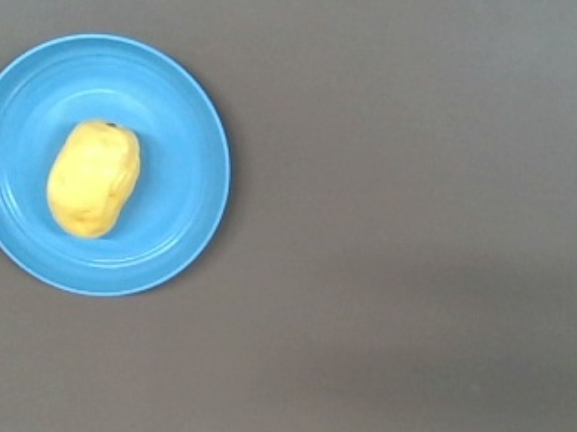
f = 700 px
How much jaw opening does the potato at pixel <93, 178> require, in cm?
6.0 centimetres
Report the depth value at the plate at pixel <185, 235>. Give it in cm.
55.3 centimetres
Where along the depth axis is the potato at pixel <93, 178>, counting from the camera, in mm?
505 millimetres
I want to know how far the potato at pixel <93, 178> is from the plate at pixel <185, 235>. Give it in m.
0.089 metres
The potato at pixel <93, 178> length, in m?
0.088 metres
